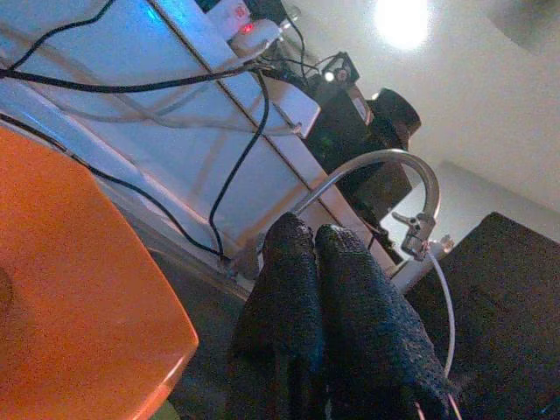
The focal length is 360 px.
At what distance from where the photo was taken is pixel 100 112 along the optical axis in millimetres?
436

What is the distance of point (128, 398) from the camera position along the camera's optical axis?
6.25 inches

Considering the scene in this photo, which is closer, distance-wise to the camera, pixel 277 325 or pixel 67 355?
pixel 277 325

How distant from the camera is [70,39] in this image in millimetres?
380

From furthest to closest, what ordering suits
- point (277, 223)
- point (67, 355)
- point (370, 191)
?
point (370, 191) > point (67, 355) > point (277, 223)

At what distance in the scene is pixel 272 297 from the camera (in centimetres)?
6.6

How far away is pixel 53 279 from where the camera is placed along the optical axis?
0.714 ft

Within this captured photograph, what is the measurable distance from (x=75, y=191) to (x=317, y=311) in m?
0.236

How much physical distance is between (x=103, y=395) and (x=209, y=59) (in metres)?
0.382

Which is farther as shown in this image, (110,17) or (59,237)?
(110,17)

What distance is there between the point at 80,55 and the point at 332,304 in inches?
17.58

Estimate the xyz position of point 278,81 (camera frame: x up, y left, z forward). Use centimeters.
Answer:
(18.5, 0.2, 49.8)

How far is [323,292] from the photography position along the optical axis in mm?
71

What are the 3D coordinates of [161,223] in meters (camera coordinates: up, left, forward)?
(-0.016, 0.171, 0.507)

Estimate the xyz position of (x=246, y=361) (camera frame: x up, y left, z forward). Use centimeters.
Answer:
(-2.6, 0.6, 6.1)

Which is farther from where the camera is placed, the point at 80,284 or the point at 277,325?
the point at 80,284

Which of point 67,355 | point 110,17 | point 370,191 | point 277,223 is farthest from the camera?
point 370,191

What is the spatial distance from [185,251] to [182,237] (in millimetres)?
38

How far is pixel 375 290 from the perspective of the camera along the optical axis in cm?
6.5

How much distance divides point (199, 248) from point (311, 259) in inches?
19.91

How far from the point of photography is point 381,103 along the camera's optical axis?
2.673ft

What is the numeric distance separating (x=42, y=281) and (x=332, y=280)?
0.214 m

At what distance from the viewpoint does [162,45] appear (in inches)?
16.59
